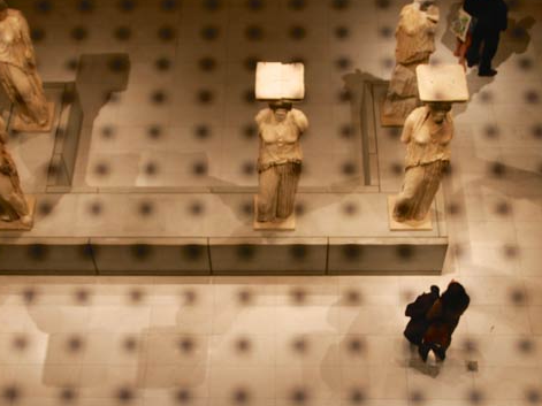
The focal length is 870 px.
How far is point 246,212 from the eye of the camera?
9.55m

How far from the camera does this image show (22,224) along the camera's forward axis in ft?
30.9

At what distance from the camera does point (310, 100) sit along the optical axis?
10966 millimetres

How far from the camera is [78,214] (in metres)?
9.50

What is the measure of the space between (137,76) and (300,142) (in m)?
2.37

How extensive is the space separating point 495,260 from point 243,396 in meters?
3.21

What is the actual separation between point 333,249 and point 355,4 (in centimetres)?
415

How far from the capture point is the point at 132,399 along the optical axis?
887cm

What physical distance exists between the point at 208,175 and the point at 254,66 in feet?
5.81

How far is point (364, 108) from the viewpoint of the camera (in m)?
10.5

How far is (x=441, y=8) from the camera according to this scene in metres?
11.8

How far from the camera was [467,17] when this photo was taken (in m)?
10.6

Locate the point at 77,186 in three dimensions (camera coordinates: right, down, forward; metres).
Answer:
(-2.19, -0.18, 9.89)

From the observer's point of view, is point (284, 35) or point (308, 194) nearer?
point (308, 194)

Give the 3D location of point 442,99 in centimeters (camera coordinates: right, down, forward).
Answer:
(155, -93, 789)

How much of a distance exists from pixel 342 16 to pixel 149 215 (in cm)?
420

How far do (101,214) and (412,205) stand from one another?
132 inches

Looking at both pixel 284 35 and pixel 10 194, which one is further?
pixel 284 35

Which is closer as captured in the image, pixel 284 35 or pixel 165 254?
pixel 165 254

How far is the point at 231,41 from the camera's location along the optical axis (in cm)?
1162

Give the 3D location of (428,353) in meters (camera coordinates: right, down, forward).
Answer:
(1.64, 1.57, 9.05)
